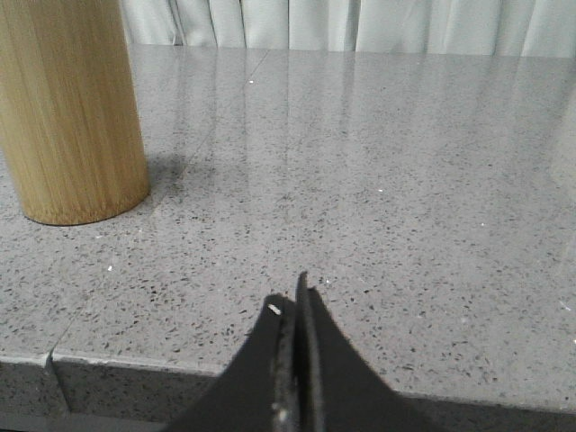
From the camera, how far is the bamboo cylinder at <67, 108>, in centimeters? Digits only. 23.8
How much distance separates the camera from the spot at pixel <424, 139>, in centimeters? Digits only. 39.7
Please report the distance between the lens and the spot at pixel <430, 283>. In centimeters, please. Digits only. 22.7
Compute the depth of the spot at pixel <20, 143> in camera coordinates. In centimeters, please. Digits only. 24.5
Looking at this photo, what's the depth of the spot at pixel <110, 237>, in centimeters? Digits only. 26.1
Distance from camera to the spot at pixel <235, 162>: does it exceed 70 cm? Write 1 for yes and 0 for no. 0
Report the point-to-point distance between the spot at pixel <547, 278> and the spot at pixel <135, 408>. In centimeters, please. Digits only. 21.0
